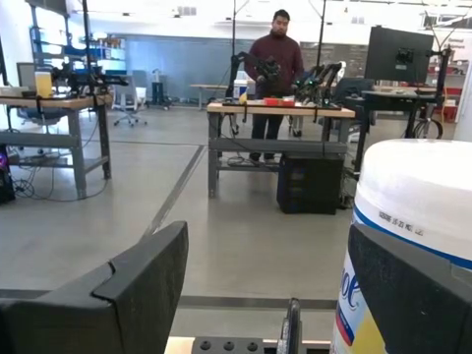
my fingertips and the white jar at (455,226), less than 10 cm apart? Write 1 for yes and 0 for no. 1
